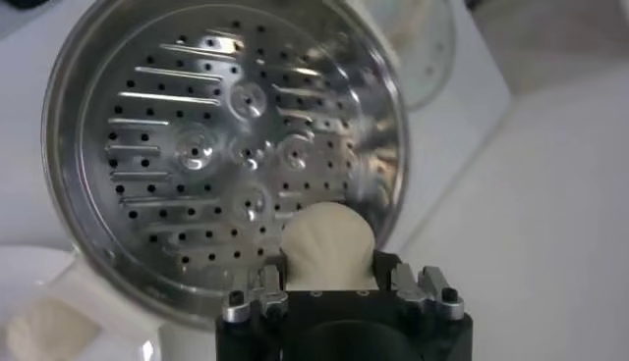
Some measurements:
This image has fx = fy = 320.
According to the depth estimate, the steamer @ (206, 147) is 12.2 in from the camera.
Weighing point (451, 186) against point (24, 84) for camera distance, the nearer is point (24, 84).
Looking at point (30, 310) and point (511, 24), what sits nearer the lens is point (30, 310).
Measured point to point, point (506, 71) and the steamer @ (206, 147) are 34.0 in apart.
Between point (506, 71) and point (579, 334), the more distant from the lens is point (506, 71).
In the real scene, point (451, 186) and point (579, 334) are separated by 13.2 in, point to point.
